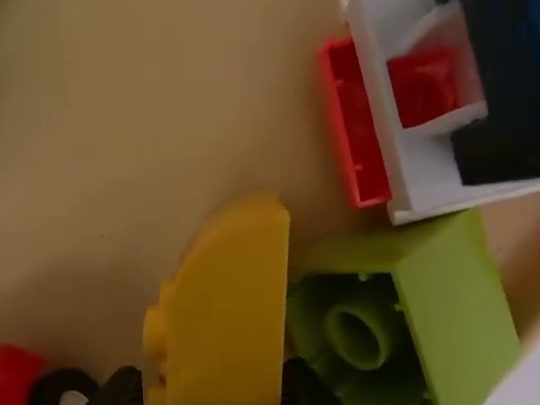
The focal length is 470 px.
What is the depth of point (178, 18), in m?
0.100
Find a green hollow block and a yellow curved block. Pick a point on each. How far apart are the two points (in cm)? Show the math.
Green hollow block: at (399, 315), depth: about 8.3 cm
Yellow curved block: at (215, 327), depth: about 6.7 cm
Offset across the image: about 3.3 cm
Depth offset = 8.3 - 6.7 = 1.6 cm
Straight-line distance = sqrt(offset across the image^2 + depth offset^2) = sqrt(3.3^2 + 1.6^2) = 3.7 cm
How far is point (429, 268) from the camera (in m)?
0.079
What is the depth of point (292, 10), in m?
0.098
